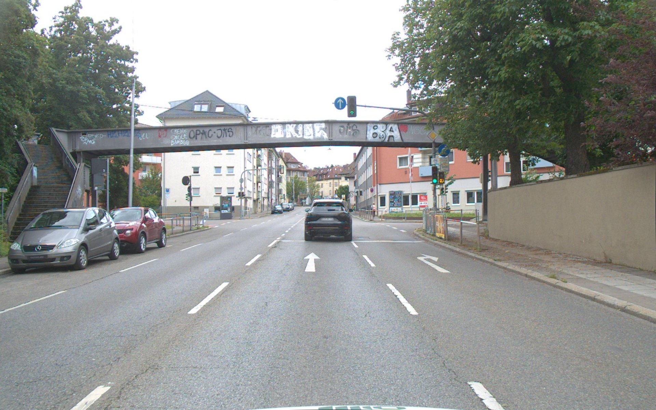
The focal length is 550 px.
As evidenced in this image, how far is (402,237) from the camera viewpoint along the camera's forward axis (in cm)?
2516

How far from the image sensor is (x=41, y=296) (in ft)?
33.0

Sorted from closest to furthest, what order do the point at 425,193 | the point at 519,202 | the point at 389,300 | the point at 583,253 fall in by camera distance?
the point at 389,300 → the point at 583,253 → the point at 519,202 → the point at 425,193

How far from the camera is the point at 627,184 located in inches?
472

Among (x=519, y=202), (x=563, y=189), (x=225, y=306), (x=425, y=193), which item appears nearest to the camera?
(x=225, y=306)

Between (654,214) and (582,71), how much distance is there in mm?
4778

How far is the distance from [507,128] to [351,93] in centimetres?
833

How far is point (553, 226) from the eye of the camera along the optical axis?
52.2 feet

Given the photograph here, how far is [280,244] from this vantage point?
68.2 feet

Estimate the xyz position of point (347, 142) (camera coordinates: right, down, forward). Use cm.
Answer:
(90, -341, 3355)

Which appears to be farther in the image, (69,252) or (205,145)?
(205,145)

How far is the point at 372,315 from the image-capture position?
7.68 meters

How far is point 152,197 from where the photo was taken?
251ft

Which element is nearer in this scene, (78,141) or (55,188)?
(55,188)

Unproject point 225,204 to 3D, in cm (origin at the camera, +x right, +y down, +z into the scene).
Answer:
(-1281, 26, 6531)

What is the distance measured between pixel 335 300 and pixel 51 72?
32.0m

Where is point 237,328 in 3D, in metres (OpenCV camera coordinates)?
(-1.20, 1.51, 6.87)

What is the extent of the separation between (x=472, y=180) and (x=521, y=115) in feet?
133

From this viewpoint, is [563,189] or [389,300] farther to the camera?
[563,189]

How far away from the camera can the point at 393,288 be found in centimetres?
1014

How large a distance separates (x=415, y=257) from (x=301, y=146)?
1982cm

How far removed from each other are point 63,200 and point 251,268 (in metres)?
16.2

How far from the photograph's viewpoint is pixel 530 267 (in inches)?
495
